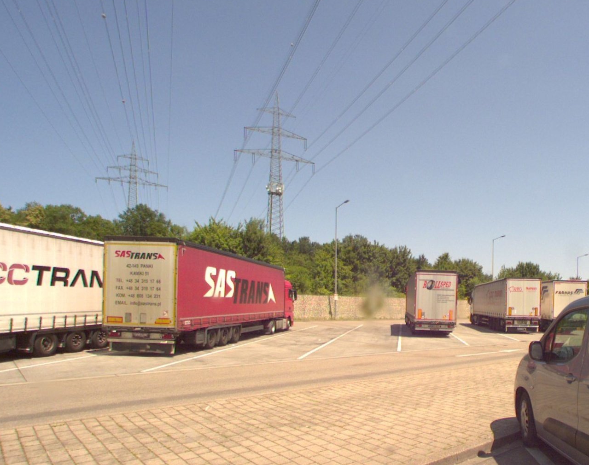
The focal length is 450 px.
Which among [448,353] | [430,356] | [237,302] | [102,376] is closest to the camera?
[102,376]

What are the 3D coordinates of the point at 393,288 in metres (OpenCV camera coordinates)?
(12.88, 6.83, 56.10)

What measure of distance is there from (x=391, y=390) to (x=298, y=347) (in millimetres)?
11929

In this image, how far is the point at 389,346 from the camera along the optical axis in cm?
1968

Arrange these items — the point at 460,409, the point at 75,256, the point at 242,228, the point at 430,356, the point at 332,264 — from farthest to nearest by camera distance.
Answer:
1. the point at 332,264
2. the point at 242,228
3. the point at 75,256
4. the point at 430,356
5. the point at 460,409

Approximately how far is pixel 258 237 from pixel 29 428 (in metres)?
42.3

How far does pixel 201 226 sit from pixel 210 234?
144 centimetres

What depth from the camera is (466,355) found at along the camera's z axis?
15195 millimetres

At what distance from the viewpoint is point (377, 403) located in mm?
6561

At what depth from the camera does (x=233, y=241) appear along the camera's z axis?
153ft

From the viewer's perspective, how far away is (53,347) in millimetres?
16879

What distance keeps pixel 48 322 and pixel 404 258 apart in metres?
49.5

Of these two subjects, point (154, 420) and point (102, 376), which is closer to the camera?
point (154, 420)

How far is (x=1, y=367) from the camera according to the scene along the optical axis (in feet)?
46.9

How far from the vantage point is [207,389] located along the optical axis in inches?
362

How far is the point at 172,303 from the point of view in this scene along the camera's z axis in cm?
1581

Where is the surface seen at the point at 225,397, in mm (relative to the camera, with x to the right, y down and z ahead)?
(-1228, 2977, 8294)

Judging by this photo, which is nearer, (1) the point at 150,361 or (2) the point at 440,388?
(2) the point at 440,388

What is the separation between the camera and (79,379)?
39.0 ft

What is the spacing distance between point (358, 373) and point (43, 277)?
11167mm

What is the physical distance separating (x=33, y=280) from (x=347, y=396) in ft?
41.0

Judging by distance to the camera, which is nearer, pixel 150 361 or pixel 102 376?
pixel 102 376

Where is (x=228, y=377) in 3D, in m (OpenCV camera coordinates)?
(-1.57, 3.48, 11.10)
